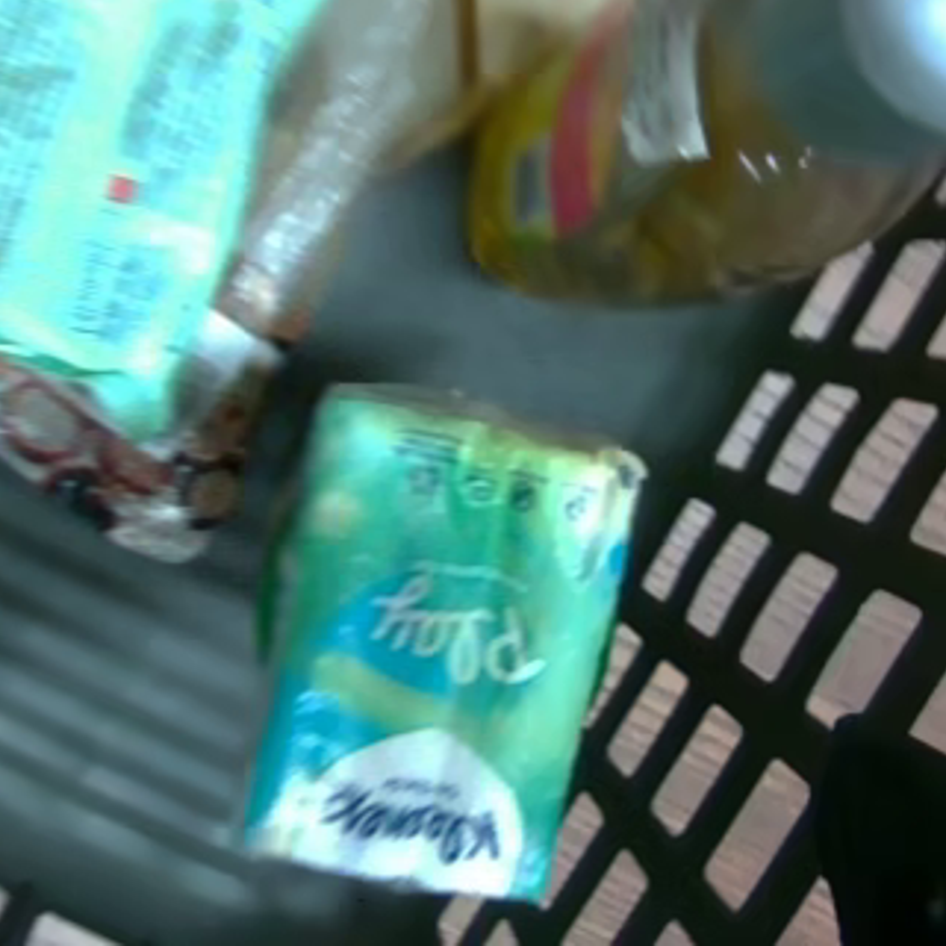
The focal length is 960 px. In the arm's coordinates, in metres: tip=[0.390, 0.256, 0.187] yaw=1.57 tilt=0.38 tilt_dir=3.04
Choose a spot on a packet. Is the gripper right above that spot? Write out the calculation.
Packet: pixel (446, 567)
Where the gripper would land: (322, 612)
Error right in the picture ≈ 0.018 m
Error up in the picture ≈ 0.007 m
Picture right, in the arm's axes = (cos(yaw), sin(yaw)) = (cos(1.57), sin(1.57)) = (0.001, 1.000)
Picture up, in the arm's axes = (-sin(yaw), cos(yaw)) = (-1.000, 0.001)
Move = error right * picture right + error up * picture up = 0.018 * (0.001, 1.000) + 0.007 * (-1.000, 0.001) = (-0.007, 0.018) m
New position = tip + move = (0.390, 0.256) + (-0.007, 0.018) = (0.383, 0.274) m
Distance to move = sqrt((-0.007)^2 + 0.018^2) = 0.019 m
Lined up (within 0.02 m)? 0.019 < 0.02, so yes
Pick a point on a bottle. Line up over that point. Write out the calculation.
Bottle: pixel (864, 27)
Where the gripper would land: (322, 612)
Error right in the picture ≈ 0.049 m
Error up in the picture ≈ 0.071 m
Picture right, in the arm's axes = (cos(yaw), sin(yaw)) = (cos(1.57), sin(1.57)) = (0.001, 1.000)
Picture up, in the arm's axes = (-sin(yaw), cos(yaw)) = (-1.000, 0.001)
Move = error right * picture right + error up * picture up = 0.049 * (0.001, 1.000) + 0.071 * (-1.000, 0.001) = (-0.071, 0.049) m
New position = tip + move = (0.390, 0.256) + (-0.071, 0.049) = (0.319, 0.305) m
Distance to move = sqrt((-0.071)^2 + 0.049^2) = 0.086 m
Lined up already (within 0.02 m)? 0.086 >= 0.02, so no
